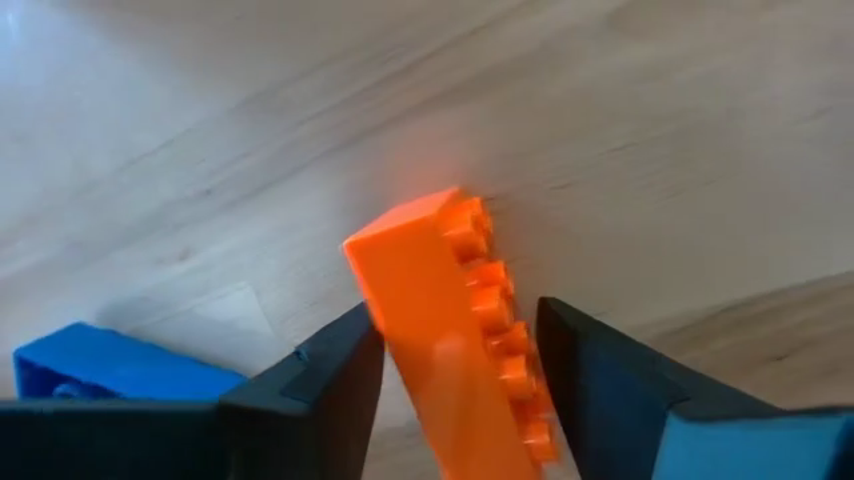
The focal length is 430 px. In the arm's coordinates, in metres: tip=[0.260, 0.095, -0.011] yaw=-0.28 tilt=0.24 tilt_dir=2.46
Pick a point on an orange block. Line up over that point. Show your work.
Orange block: at (454, 320)
Spot straight below the gripper: (469, 319)
Offset right in the picture ≈ 0.001 m
Offset up in the picture ≈ 0.011 m
Picture right, in the arm's axes = (cos(yaw), sin(yaw)) = (cos(-0.28), sin(-0.28)) = (0.961, -0.276)
Picture up, in the arm's axes = (-sin(yaw), cos(yaw)) = (0.276, 0.961)
Move = offset right × picture right + offset up × picture up = 0.001 × (0.961, -0.276) + 0.011 × (0.276, 0.961) = (0.004, 0.010) m
Goal = tip + move = (0.260, 0.095) + (0.004, 0.010) = (0.264, 0.105) m
Distance to move = √(0.004² + 0.010²) = 0.011 m
Lined up already (within 0.02 m)? 0.011 < 0.02, so yes
